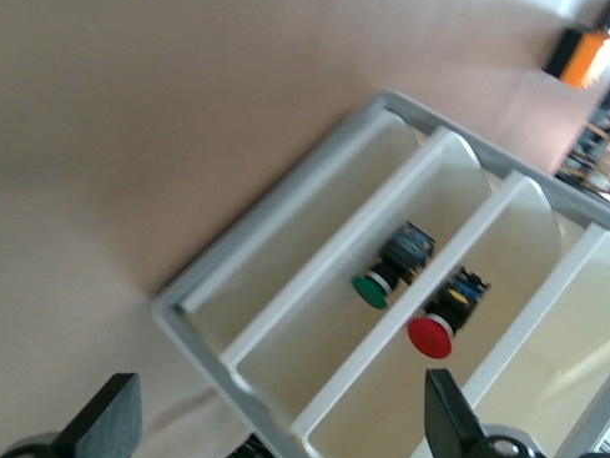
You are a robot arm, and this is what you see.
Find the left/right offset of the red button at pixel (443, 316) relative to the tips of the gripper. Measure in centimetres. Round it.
The TCP must translate sideways to align with the red button at pixel (443, 316), by 11 cm to the right.
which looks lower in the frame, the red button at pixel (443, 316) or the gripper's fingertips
In the frame, the gripper's fingertips appear lower than the red button at pixel (443, 316).
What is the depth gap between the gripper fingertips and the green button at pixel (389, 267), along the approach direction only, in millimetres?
To be level with the green button at pixel (389, 267), the gripper must still advance 247 mm.
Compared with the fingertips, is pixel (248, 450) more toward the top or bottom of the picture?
Pixel (248, 450) is nearer the bottom of the picture than the fingertips.
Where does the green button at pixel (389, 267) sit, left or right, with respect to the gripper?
Horizontally, the green button at pixel (389, 267) is offset from the gripper to the right.
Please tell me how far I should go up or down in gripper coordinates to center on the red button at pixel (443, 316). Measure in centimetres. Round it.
For the arm to point straight at the red button at pixel (443, 316), its up/down shift in gripper coordinates is 5 cm down.
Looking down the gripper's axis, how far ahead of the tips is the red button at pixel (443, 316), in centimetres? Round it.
For the fingertips to be even with the red button at pixel (443, 316), the arm must advance 21 cm.
